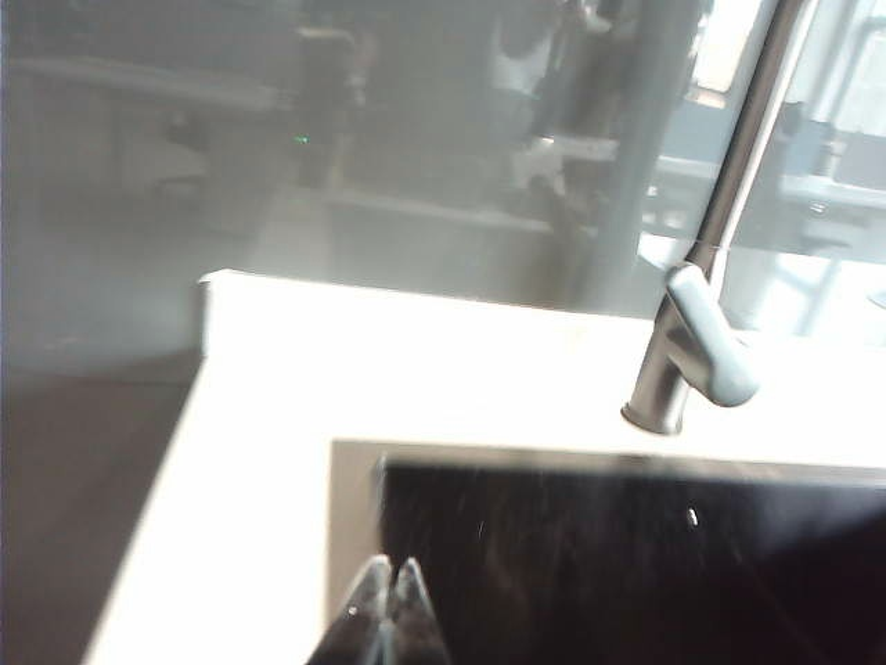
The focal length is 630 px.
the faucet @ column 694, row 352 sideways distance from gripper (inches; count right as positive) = 6
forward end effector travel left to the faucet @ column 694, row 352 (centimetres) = 28
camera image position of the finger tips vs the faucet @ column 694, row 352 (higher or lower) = lower
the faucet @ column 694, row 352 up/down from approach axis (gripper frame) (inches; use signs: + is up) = -5
